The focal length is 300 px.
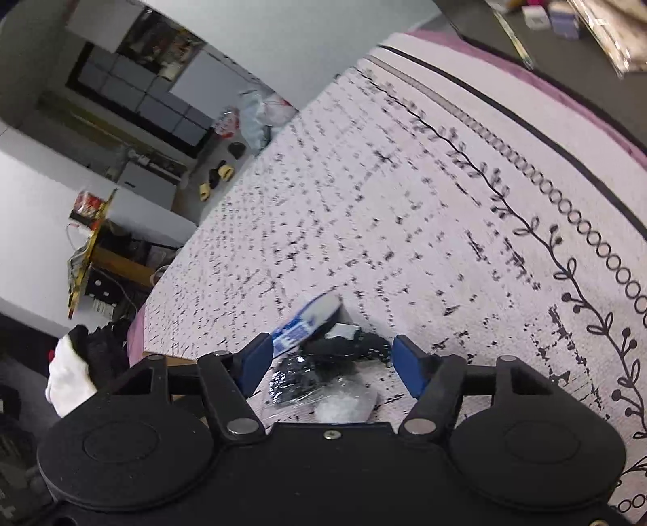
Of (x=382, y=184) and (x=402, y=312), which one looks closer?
(x=402, y=312)

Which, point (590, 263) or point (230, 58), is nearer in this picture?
point (590, 263)

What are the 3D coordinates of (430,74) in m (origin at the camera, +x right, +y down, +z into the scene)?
(0.116, -0.227, 0.290)

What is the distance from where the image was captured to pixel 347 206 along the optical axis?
31.9 centimetres

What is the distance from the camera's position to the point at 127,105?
2302 mm

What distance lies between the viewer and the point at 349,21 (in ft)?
3.331

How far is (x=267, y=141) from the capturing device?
5.142 ft

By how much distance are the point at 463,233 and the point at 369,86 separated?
28.5cm

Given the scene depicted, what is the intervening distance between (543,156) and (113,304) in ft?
6.355

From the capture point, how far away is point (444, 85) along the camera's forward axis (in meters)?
0.269

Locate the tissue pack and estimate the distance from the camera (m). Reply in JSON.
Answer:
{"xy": [307, 323], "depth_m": 0.227}

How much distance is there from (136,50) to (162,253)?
6.971ft

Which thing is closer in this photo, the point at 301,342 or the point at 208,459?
the point at 208,459

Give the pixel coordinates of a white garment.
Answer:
[66,380]

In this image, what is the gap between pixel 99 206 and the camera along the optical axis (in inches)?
37.60

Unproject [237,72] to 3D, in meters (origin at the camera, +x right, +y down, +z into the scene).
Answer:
(-0.787, -1.621, 2.050)

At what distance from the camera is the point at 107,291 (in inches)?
52.33

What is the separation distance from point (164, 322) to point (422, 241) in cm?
61.3

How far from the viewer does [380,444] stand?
52 millimetres
